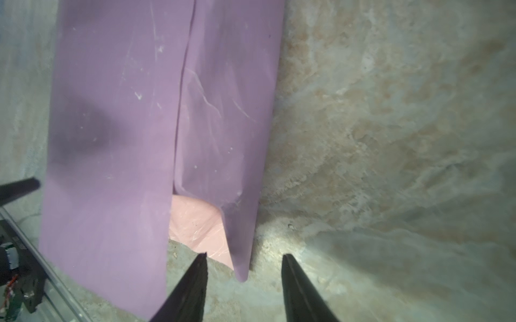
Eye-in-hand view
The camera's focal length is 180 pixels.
Q: Compared with the jaws, is the paper at (x=140, y=142) on the left or the right? Return JSON.
A: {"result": "left"}
Q: How far does the hand have to reach forward to get level with the paper at (x=140, y=142)? (Unit: millimetres) Return JSON.
A: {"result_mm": 19}
